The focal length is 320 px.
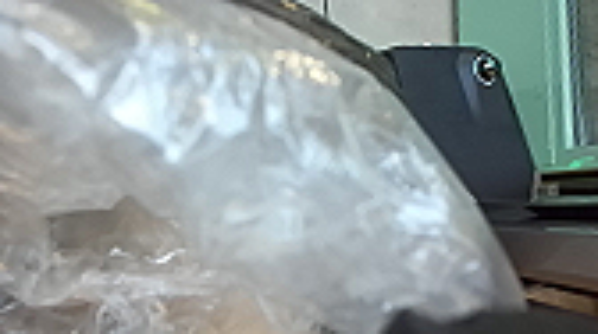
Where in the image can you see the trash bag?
[258, 168]

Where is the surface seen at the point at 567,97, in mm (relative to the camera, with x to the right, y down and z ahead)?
(627, -162, 752)

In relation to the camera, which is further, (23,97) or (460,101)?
(460,101)

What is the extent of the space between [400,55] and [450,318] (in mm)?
532

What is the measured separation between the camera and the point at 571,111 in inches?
29.45

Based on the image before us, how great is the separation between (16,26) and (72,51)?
0.013 meters

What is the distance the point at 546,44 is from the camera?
779 millimetres

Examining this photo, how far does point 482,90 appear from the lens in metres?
0.579

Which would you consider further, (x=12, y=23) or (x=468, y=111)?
(x=468, y=111)

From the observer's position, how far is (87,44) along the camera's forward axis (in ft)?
0.271

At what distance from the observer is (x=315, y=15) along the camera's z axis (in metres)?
0.208

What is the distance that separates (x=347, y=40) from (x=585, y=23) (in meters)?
0.866

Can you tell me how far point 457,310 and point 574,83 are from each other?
3.008ft

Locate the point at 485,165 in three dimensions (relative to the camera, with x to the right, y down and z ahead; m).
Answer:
(0.322, -0.003, 0.557)

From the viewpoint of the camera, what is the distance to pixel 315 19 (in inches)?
7.64

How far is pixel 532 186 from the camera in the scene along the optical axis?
572 mm

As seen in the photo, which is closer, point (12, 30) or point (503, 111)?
point (12, 30)

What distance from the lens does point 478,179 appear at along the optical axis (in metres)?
0.546
